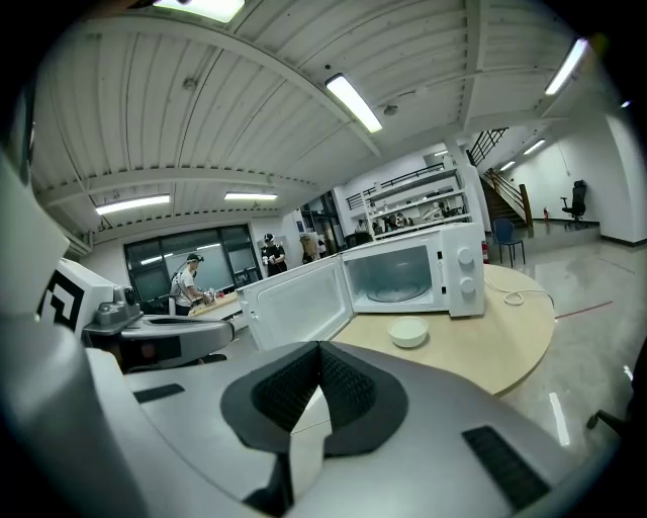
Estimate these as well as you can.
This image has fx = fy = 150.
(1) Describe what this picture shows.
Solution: A wide-angle view past a gripper shows an open white microwave and a small bowl on a rounded wooden table in a large bright room, with people in the background.
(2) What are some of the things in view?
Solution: microwave, bowl, table, chairs, shelves, people, ceiling lights
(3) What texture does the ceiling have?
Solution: ridged, with parallel lines
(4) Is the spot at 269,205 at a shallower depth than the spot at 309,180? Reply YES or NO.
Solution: NO
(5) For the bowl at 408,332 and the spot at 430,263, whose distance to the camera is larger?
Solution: The spot at 430,263, by depth.
